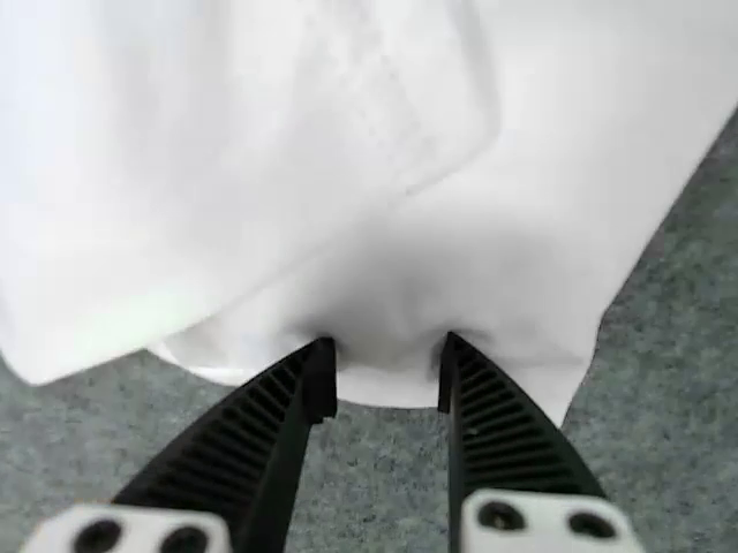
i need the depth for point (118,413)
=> 0.134 metres
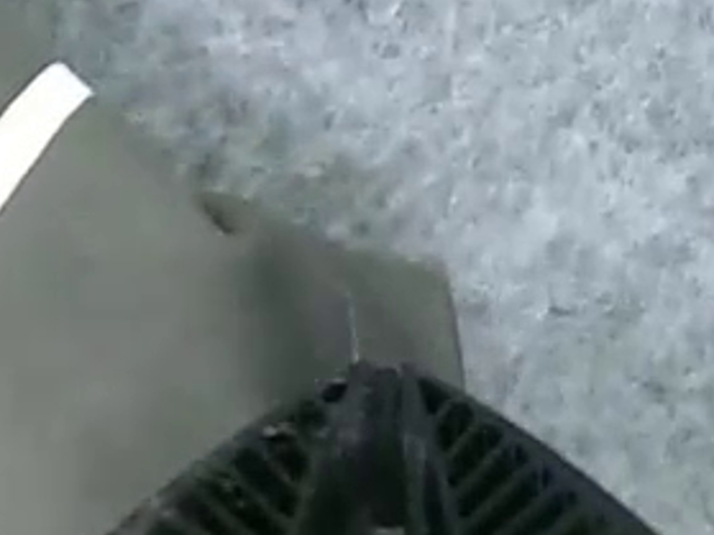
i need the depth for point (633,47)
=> 0.142 metres
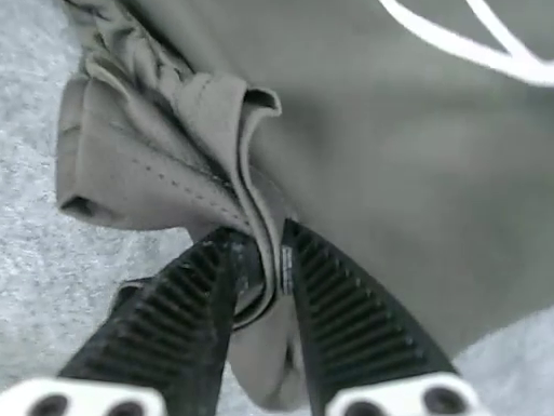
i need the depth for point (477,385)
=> 0.220 metres
